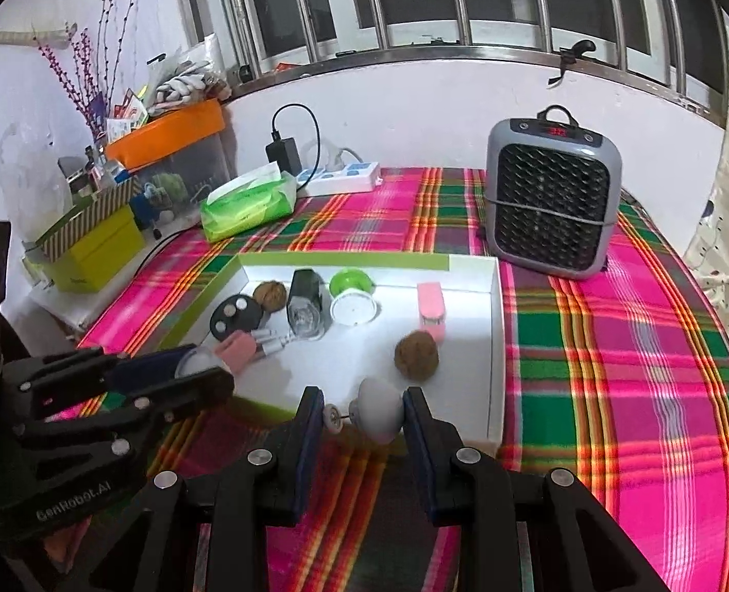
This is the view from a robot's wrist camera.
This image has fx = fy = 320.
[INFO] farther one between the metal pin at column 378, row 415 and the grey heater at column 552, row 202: The grey heater
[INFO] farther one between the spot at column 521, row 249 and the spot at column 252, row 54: The spot at column 252, row 54
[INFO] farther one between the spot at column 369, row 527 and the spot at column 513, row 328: The spot at column 513, row 328
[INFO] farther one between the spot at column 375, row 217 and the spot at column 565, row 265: The spot at column 375, row 217
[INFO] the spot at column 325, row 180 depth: 45.7 centimetres
